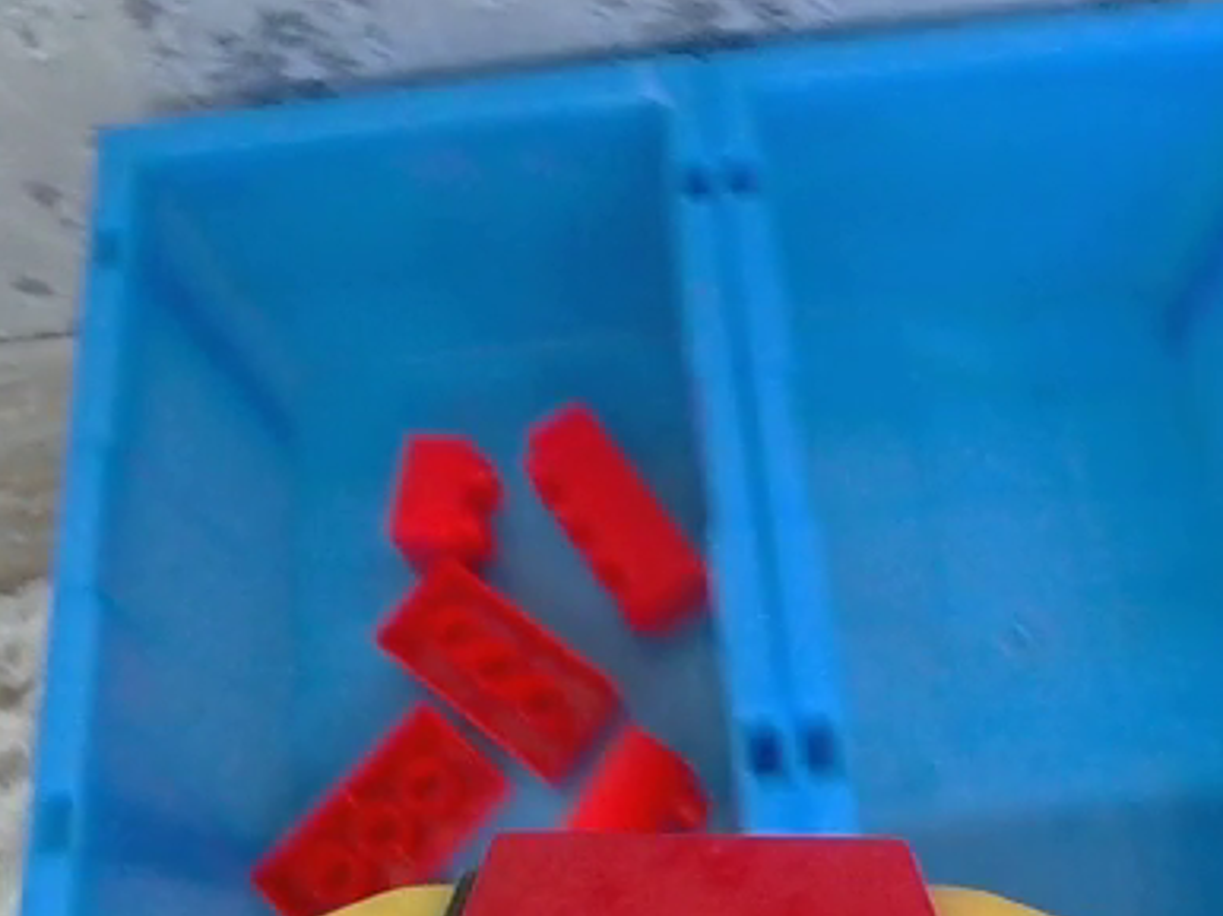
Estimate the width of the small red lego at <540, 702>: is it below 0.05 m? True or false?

True.

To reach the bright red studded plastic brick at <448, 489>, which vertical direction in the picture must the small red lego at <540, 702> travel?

Up.

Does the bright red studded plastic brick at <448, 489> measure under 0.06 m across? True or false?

True.

